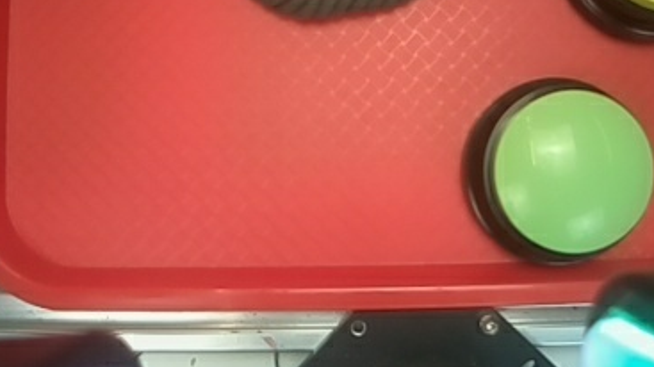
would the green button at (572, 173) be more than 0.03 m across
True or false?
true
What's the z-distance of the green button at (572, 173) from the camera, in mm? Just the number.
249
